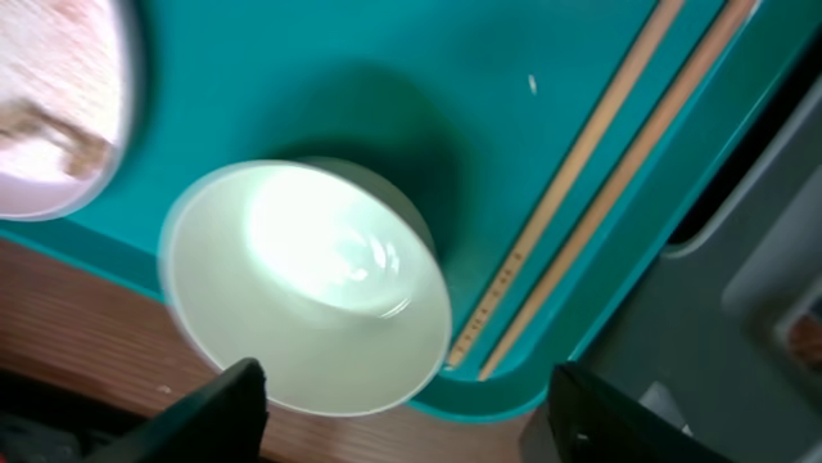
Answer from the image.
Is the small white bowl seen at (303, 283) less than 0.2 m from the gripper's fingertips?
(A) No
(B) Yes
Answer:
B
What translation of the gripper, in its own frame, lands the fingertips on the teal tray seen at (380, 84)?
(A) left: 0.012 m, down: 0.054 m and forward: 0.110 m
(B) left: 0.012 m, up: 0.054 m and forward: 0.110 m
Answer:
B
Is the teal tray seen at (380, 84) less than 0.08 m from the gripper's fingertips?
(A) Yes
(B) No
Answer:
B
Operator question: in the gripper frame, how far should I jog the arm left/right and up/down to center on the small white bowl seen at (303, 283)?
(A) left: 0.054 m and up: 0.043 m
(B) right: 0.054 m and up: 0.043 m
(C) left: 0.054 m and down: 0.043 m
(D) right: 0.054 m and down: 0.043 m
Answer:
C
